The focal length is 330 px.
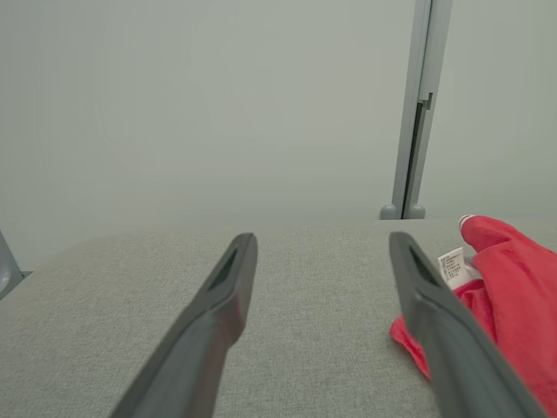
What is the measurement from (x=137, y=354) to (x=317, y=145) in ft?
1.86

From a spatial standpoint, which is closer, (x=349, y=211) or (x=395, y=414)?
(x=395, y=414)

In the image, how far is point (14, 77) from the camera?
28.23 inches

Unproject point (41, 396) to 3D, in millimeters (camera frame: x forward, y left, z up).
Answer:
(263, 175, -139)

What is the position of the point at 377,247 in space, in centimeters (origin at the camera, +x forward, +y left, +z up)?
(40.4, -12.4, -4.9)

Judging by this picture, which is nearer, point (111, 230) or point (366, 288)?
point (366, 288)

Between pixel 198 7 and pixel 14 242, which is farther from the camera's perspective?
pixel 14 242

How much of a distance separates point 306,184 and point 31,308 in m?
0.55

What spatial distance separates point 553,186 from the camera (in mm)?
746

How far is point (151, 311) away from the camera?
0.33m

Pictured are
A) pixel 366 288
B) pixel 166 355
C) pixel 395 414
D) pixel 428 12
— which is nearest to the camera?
pixel 166 355

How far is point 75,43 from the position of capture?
2.248ft

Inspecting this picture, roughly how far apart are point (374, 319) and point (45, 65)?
2.529 feet

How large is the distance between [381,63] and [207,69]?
35.0cm

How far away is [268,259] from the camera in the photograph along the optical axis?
1.300ft

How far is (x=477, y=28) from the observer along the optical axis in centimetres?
61.8

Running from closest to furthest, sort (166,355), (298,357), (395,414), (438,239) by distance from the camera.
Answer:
1. (166,355)
2. (395,414)
3. (298,357)
4. (438,239)

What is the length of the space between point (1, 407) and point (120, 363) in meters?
0.08

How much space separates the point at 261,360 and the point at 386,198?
621 millimetres

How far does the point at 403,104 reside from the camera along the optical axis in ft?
2.29

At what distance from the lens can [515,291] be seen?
0.711ft

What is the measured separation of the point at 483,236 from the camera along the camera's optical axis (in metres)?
0.28

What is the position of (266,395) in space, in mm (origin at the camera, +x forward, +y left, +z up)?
(239, 8, -134)
